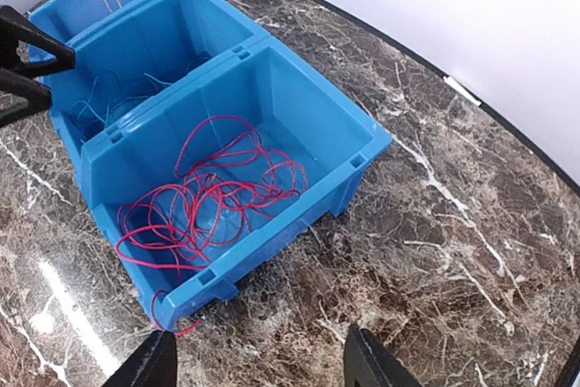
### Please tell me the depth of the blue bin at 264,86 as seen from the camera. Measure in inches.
13.6 inches

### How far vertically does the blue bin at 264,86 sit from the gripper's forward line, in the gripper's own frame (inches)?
Up: 0.7 inches

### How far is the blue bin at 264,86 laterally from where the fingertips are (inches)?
Right: 0.2 inches

